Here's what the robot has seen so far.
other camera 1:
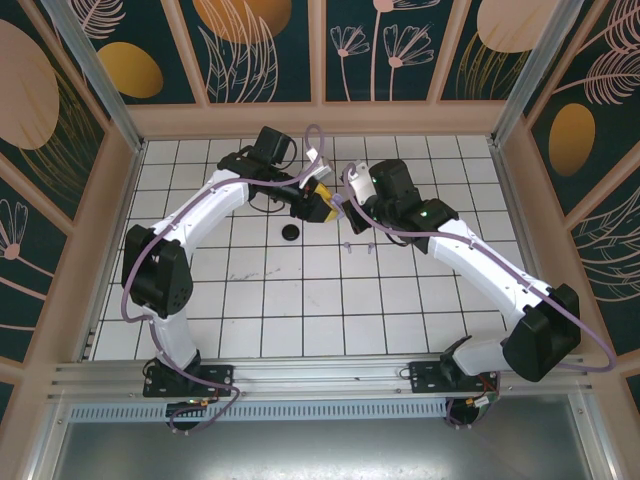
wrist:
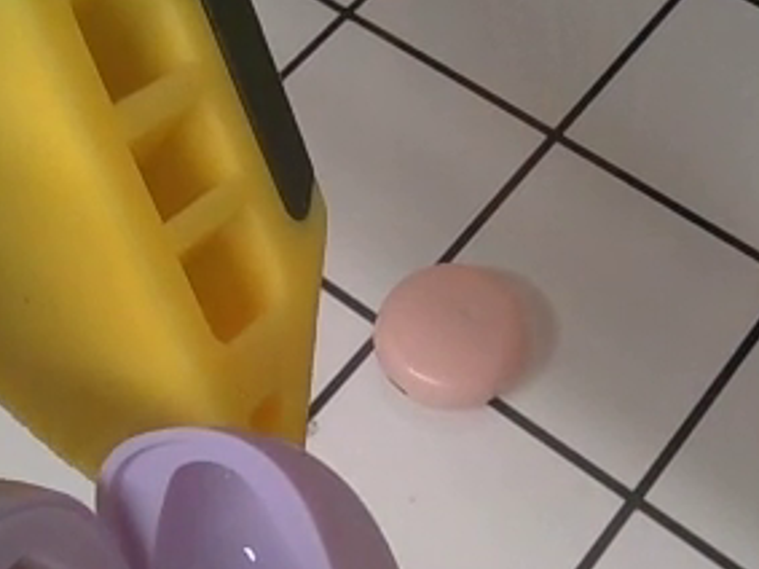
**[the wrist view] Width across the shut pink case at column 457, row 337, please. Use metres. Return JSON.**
{"estimate_m": 0.050}

